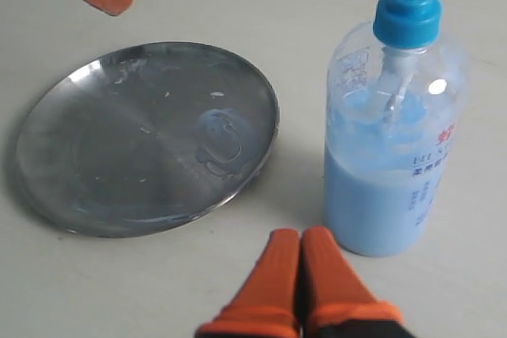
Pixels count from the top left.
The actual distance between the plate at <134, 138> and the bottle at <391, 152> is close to two hundred ninety-one millimetres.
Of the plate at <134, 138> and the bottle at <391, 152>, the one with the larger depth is the plate.
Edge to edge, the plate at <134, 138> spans two hundred fifty-nine millimetres.
